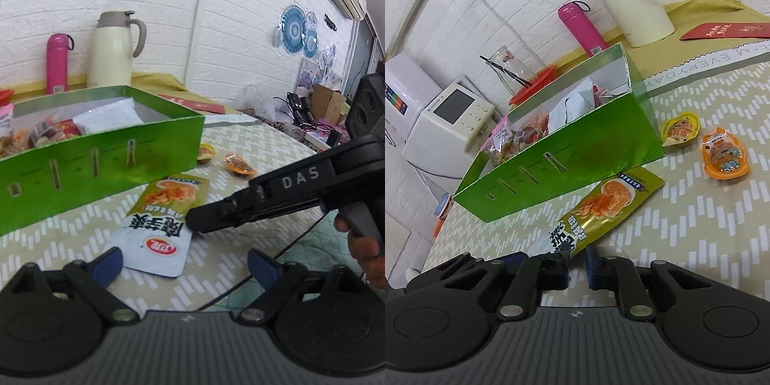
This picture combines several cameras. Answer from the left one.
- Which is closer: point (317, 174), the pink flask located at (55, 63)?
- point (317, 174)
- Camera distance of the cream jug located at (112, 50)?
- about 18.2 inches
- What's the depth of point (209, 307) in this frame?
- about 5.3 inches
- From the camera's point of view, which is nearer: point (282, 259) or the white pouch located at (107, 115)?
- point (282, 259)
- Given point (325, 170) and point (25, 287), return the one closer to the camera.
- point (25, 287)
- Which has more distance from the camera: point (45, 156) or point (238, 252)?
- point (238, 252)
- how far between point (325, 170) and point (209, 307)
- about 4.4 inches
